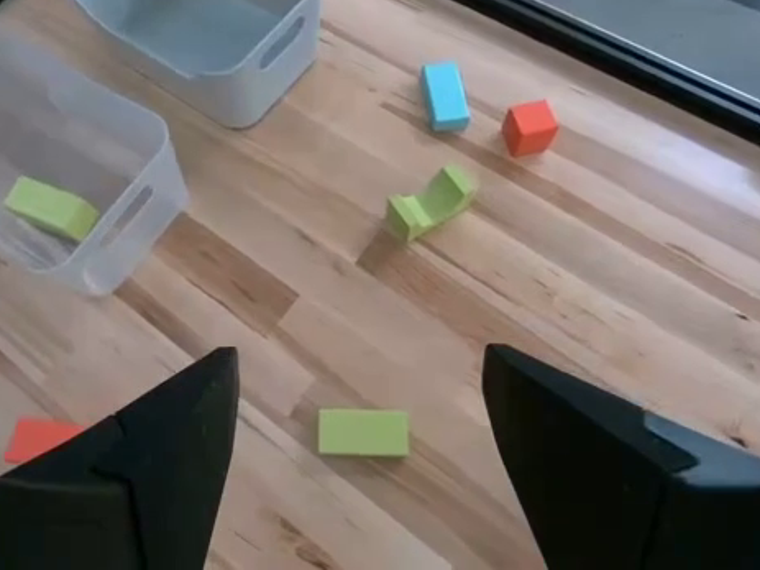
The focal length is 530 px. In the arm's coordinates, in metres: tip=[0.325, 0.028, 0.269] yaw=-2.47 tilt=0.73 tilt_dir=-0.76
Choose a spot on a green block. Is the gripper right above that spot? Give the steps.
Green block: at (365, 434)
Going straight down, the gripper lands at: (383, 442)
Error right in the picture ≈ -0.013 m
Error up in the picture ≈ 0.005 m
Picture right, in the arm's axes = (cos(yaw), sin(yaw)) = (cos(-2.47), sin(-2.47)) = (-0.783, -0.622)
Picture up, in the arm's axes = (-sin(yaw), cos(yaw)) = (0.622, -0.783)
Move = error right × picture right + error up × picture up = -0.013 × (-0.783, -0.622) + 0.005 × (0.622, -0.783) = (0.013, 0.004) m
New position = tip + move = (0.325, 0.028) + (0.013, 0.004) = (0.338, 0.032) m
Distance to move = √(0.013² + 0.004²) = 0.014 m
Lined up (within 0.02 m)? 0.014 < 0.02, so yes
